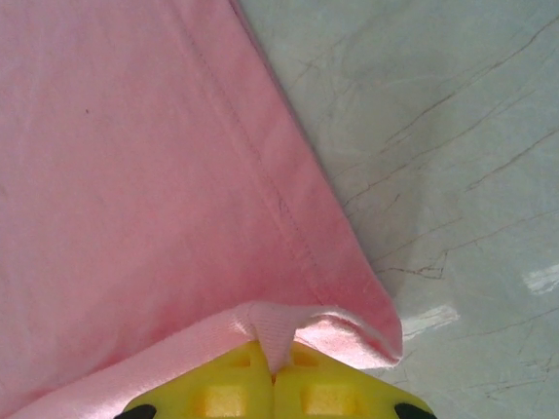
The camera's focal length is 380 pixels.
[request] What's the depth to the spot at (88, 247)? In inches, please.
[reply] 6.5 in.
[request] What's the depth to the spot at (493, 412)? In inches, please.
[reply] 5.4 in.
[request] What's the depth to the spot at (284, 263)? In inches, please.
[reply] 5.6 in.
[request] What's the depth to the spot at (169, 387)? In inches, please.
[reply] 2.7 in.
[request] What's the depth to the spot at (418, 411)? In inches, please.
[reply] 2.4 in.
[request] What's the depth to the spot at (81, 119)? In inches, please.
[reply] 5.7 in.
